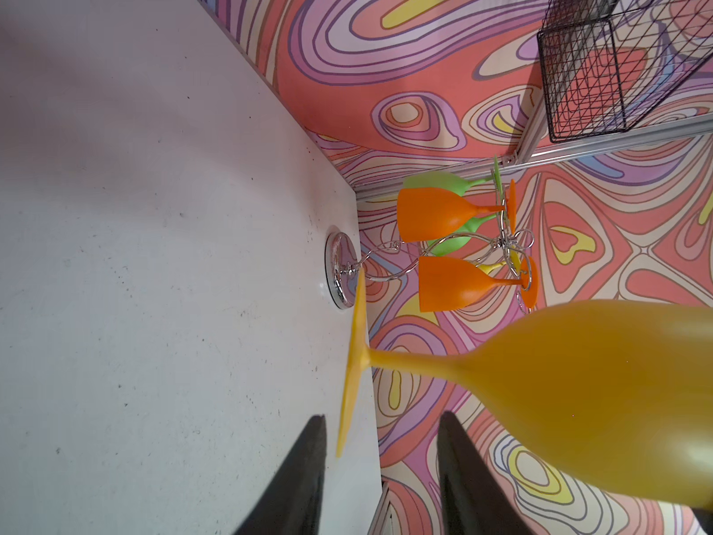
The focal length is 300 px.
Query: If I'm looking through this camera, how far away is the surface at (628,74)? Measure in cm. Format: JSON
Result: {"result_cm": 52.2}
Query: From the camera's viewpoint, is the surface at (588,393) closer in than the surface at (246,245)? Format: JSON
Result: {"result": true}
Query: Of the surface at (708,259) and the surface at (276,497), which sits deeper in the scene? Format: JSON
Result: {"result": "surface at (708,259)"}
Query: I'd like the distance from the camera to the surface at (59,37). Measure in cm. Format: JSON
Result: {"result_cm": 19.6}
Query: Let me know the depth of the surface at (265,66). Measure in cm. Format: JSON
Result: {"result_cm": 45.0}
